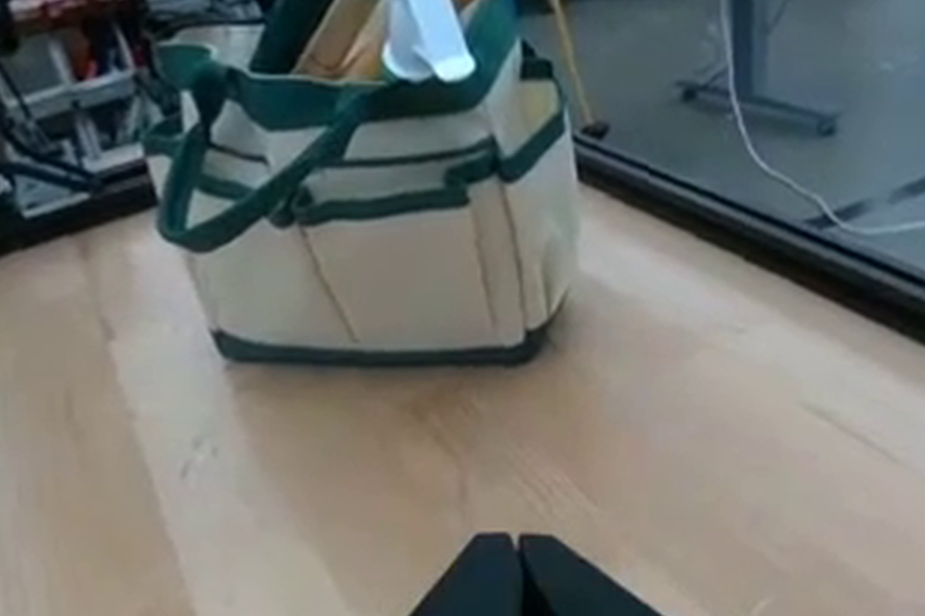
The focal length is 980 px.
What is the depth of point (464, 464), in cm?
38.2
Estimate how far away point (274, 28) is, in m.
0.40
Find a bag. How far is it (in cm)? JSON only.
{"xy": [370, 202], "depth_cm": 36.7}
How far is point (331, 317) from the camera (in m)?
0.43
